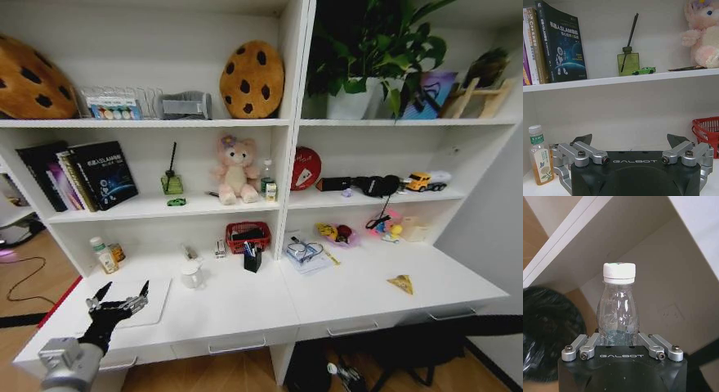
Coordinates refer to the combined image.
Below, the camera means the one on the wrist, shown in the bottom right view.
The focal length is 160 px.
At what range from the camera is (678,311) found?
72.6 cm

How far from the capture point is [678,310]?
72.3 cm

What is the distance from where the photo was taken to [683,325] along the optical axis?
728 mm

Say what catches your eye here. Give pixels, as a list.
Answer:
- black bin (529, 331)
- clear bottle (618, 308)

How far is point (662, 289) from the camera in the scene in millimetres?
724
